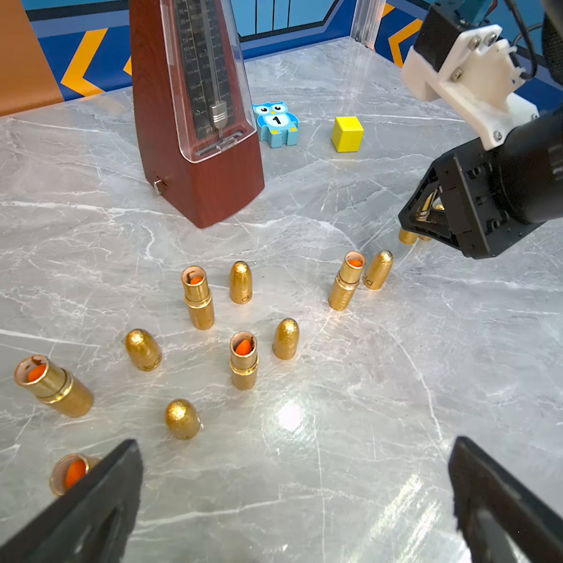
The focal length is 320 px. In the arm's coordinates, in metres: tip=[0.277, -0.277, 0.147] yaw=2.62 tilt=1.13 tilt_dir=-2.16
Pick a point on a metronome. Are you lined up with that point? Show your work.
Metronome: at (200, 145)
Where the gripper would land, going straight down: (269, 496)
Error right in the picture: about -0.075 m
Error up in the picture: about 0.228 m
Picture right, in the arm's axes = (cos(yaw), sin(yaw)) = (cos(2.62), sin(2.62)) = (-0.867, 0.498)
Picture up, in the arm's axes = (-sin(yaw), cos(yaw)) = (-0.498, -0.867)
Move = error right * picture right + error up * picture up = -0.075 * (-0.867, 0.498) + 0.228 * (-0.498, -0.867) = (-0.049, -0.235) m
Target = tip + move = (0.277, -0.277) + (-0.049, -0.235) = (0.228, -0.512) m
Length of the move = sqrt((-0.049)^2 + (-0.235)^2) = 0.240 m
Lined up (within 0.02 m)? 0.240 >= 0.02, so no
